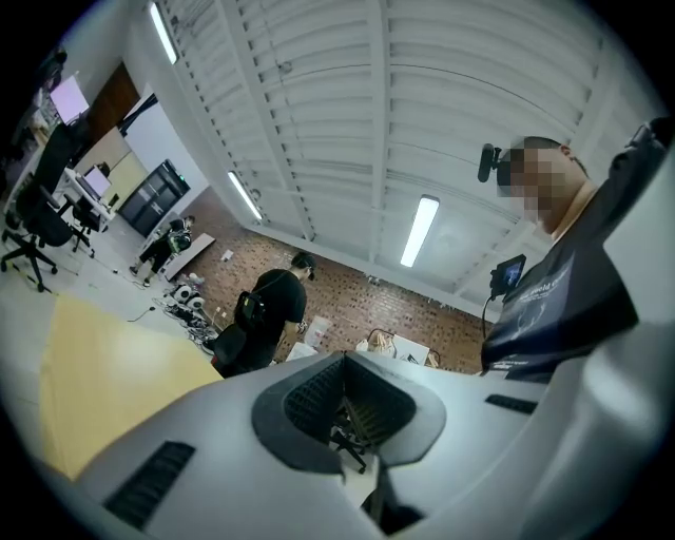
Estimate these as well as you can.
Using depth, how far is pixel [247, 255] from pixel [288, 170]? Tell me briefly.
Close to 2.37 metres.
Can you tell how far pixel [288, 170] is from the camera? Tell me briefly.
2.21 metres or so.
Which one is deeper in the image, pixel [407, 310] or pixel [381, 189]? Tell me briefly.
pixel [407, 310]
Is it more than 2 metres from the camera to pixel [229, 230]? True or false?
True.
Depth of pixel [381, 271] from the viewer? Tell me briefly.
2.99 metres, roughly.
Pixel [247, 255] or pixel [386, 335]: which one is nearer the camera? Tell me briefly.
That would be pixel [386, 335].
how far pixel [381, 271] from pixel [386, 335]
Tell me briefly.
Around 1.30 metres.
